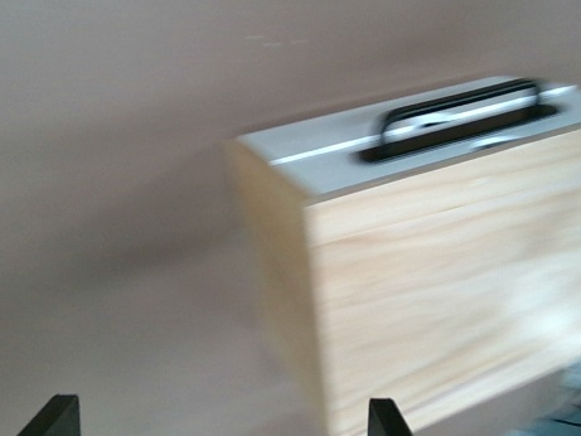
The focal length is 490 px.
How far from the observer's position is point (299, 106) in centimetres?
52.3

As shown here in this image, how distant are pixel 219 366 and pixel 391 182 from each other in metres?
0.369

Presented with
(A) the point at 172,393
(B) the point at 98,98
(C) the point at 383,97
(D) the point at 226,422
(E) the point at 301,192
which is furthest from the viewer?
(D) the point at 226,422

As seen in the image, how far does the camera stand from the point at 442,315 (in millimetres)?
428

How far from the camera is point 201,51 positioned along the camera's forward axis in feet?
1.514

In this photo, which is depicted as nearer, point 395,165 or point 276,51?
point 395,165

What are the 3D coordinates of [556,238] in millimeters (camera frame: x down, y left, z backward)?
(19, -236, -448)

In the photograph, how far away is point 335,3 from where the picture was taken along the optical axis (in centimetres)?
49.7

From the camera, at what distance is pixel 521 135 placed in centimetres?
40.4

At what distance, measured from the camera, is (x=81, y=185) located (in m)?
0.463

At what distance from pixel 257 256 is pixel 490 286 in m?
0.223

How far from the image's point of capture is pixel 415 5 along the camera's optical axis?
0.532m

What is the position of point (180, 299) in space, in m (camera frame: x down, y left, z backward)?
(0.093, 0.126, -0.552)

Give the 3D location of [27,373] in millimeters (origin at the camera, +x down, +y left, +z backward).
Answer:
(170, 288, -512)

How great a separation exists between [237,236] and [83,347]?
211 millimetres

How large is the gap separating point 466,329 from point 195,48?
360 mm

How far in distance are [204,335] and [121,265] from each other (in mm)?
141

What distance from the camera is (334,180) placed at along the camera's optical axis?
0.369m

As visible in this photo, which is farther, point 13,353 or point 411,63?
point 411,63

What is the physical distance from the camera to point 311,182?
14.55 inches

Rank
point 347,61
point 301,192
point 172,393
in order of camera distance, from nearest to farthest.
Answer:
1. point 301,192
2. point 347,61
3. point 172,393

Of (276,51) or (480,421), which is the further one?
(480,421)

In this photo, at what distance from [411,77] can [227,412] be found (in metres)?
0.480
